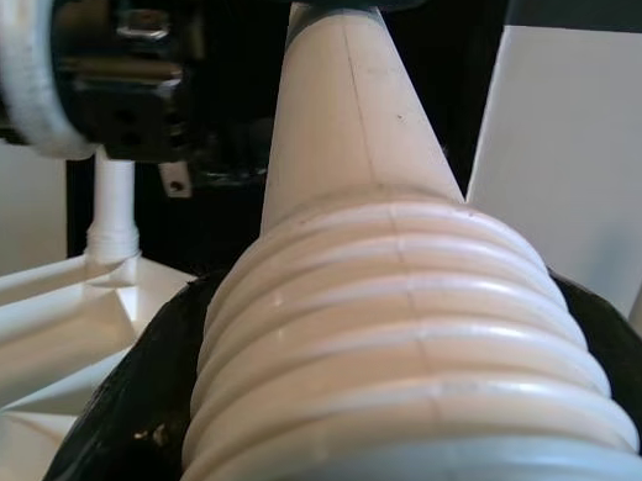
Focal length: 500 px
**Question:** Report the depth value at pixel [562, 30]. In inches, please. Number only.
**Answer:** 20.3

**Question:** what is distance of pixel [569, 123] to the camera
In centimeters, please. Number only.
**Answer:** 51.6

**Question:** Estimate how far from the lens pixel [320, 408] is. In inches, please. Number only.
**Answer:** 2.1

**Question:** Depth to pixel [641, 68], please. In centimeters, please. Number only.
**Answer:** 47.6

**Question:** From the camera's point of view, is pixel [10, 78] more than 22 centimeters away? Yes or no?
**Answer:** no

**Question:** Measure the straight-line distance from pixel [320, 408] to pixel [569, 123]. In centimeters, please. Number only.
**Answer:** 55.2

